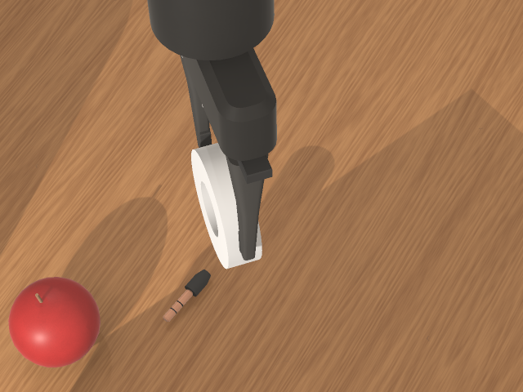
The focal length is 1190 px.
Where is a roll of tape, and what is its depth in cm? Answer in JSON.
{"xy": [223, 204], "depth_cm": 62.3}
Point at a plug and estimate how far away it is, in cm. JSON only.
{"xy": [190, 291], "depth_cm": 92.2}
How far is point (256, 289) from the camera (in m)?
0.92
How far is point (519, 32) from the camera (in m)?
1.02
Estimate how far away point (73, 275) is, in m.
0.96
